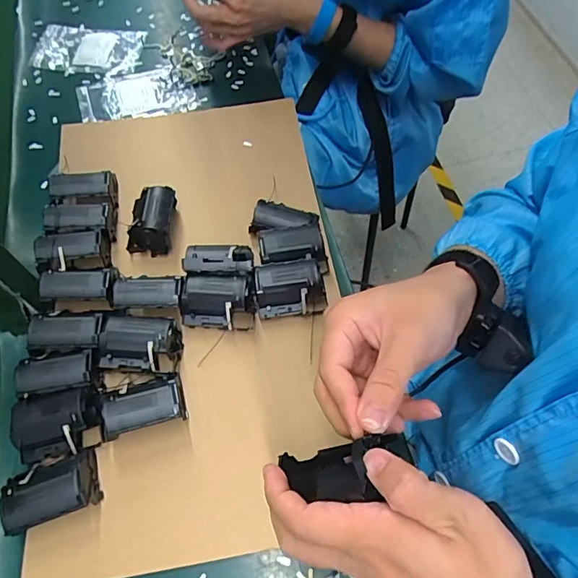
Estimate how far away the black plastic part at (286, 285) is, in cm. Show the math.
Edges: (255, 294), (324, 286)
Physical size: about 7.1 cm
Size in the image = sqrt((324 - 255)^2 + (294 - 286)^2) = 69 px
Focal length: about 470 px
Depth = focal length * physical size / size in the image = 470 * 7.1 / 69 = 48.4 cm
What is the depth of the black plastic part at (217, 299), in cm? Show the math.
Edges: (179, 303), (254, 303)
Physical size: about 7.6 cm
Size in the image = 254 - 179 = 75 px
Depth = focal length * physical size / size in the image = 470 * 7.6 / 75 = 47.6 cm
